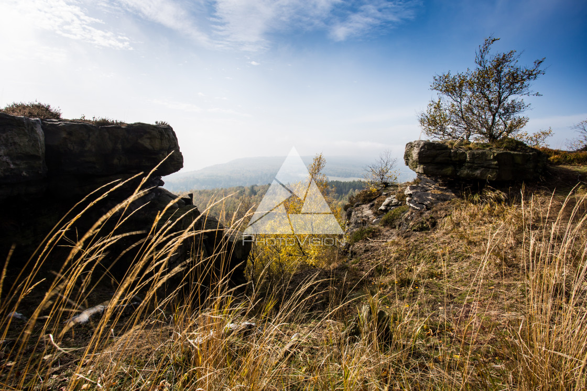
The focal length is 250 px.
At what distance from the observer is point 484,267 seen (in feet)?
5.15

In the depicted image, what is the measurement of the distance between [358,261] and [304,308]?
370 centimetres

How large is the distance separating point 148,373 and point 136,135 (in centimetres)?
944

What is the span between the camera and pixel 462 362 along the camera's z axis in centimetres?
187

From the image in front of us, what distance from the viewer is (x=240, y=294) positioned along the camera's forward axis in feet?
11.7

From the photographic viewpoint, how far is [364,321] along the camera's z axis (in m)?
2.63

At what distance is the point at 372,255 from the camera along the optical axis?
7293 millimetres

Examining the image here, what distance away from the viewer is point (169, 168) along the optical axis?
10.9 m

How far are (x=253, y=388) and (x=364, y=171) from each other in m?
17.0

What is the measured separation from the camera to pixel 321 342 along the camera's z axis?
2514 millimetres

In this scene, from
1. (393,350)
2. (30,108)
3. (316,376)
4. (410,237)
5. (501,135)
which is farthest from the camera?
(501,135)

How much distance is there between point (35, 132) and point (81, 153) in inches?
55.8

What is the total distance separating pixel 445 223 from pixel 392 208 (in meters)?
3.88

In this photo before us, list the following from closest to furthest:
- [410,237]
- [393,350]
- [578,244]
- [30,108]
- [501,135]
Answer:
1. [393,350]
2. [578,244]
3. [410,237]
4. [30,108]
5. [501,135]

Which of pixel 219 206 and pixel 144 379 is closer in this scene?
pixel 144 379

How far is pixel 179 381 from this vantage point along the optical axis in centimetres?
149

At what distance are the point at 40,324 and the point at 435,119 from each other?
14.6 metres

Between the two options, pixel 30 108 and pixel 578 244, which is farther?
pixel 30 108

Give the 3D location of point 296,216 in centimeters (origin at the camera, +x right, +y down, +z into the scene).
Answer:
(21, 151, 1814)

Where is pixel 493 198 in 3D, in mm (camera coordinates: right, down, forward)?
(5720, 90, 7195)

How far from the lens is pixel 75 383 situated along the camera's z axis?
4.12 feet

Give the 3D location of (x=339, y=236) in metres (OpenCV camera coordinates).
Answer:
(3.12, 2.78, 16.94)
